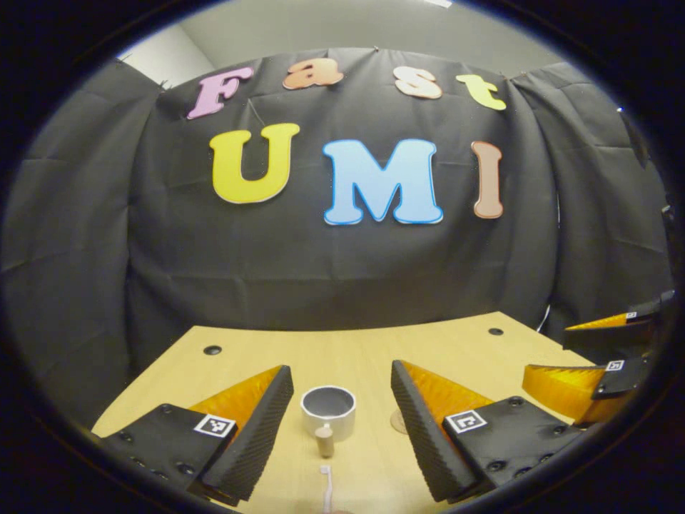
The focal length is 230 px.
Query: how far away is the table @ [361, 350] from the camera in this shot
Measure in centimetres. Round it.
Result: 57cm
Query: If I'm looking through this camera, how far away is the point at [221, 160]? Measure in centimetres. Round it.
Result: 63cm
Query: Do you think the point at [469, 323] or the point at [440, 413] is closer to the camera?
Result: The point at [440, 413]
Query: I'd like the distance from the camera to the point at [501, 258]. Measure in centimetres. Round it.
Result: 68cm
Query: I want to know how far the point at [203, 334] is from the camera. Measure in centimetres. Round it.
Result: 60cm
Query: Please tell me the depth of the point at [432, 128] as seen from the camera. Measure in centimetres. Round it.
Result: 66cm
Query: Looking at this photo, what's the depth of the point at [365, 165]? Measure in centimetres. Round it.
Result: 66cm
